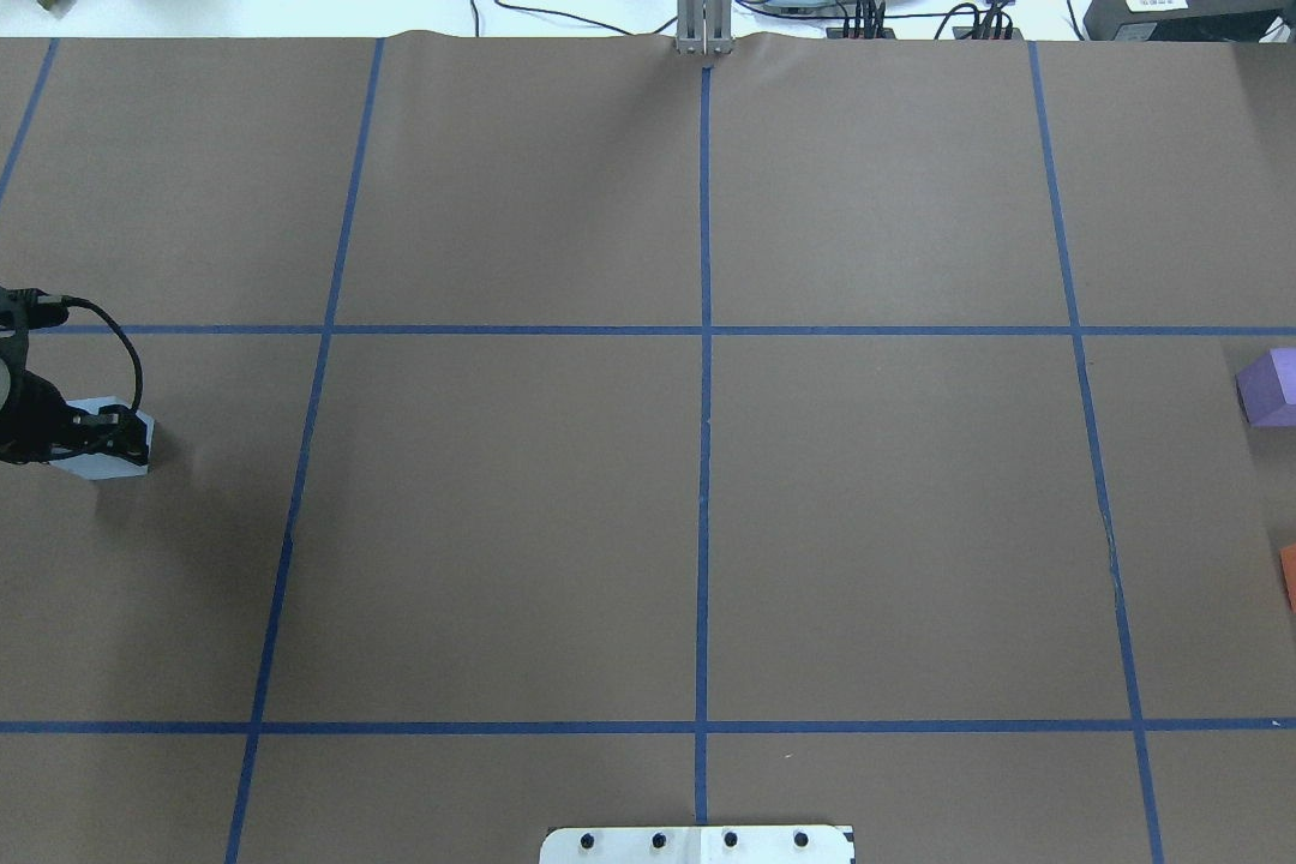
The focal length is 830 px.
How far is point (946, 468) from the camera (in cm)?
85.1
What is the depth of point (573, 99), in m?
1.013
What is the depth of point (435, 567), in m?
0.807
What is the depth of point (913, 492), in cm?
84.0
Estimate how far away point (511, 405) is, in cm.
86.7
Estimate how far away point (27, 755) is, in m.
0.737
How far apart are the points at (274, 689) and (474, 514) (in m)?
0.234
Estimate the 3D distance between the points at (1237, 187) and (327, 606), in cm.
109.5
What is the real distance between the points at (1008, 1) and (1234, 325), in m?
0.605
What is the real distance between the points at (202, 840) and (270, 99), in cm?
81.1
